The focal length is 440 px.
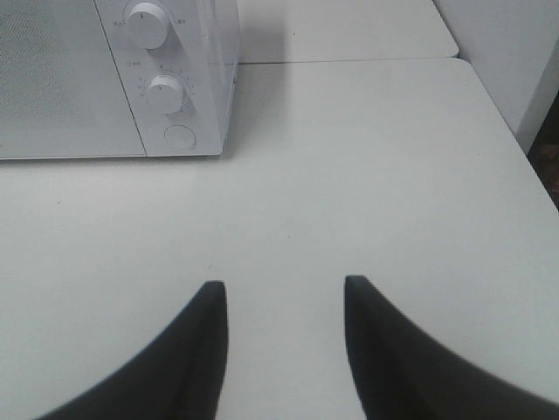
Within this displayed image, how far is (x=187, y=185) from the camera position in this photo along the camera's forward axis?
1.695ft

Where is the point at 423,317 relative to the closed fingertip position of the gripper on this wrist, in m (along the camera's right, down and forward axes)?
(0.127, 0.079, 0.272)

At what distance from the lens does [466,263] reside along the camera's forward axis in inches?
16.91

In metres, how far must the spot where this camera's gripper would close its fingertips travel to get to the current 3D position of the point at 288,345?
0.28

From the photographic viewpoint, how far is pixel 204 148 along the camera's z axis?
0.52 m

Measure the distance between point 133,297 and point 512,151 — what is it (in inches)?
18.32

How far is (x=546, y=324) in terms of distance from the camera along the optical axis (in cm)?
38.5

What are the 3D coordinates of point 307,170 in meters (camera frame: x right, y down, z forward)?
(0.034, -0.028, 0.528)

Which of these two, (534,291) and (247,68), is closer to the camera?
(534,291)

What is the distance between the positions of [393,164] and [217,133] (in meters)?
0.21

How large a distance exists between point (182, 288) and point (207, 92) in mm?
204

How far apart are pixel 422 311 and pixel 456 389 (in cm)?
35.3

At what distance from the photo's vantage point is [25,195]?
514 mm

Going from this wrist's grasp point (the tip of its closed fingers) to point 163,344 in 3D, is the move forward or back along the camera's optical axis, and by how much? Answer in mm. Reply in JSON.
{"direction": "back", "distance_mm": 35}

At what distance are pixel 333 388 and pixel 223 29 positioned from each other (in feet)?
1.35

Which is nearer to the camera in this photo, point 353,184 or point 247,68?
point 353,184

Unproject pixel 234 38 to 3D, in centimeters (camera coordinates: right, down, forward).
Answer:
(-6.6, -22.6, 64.0)

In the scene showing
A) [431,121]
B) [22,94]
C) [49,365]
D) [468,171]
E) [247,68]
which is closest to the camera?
[49,365]

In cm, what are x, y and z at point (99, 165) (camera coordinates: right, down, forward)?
(-22.5, -3.4, 54.6)

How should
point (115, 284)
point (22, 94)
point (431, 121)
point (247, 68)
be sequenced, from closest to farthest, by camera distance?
1. point (115, 284)
2. point (22, 94)
3. point (431, 121)
4. point (247, 68)

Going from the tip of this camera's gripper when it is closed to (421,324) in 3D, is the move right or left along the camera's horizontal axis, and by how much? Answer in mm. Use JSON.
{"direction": "right", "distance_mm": 124}

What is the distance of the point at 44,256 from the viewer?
452 millimetres

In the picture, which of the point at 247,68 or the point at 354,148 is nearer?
the point at 354,148

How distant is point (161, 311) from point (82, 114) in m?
0.24

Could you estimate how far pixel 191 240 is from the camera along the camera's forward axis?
1.510ft

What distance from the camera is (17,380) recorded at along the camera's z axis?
365mm

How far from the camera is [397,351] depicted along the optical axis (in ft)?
0.26
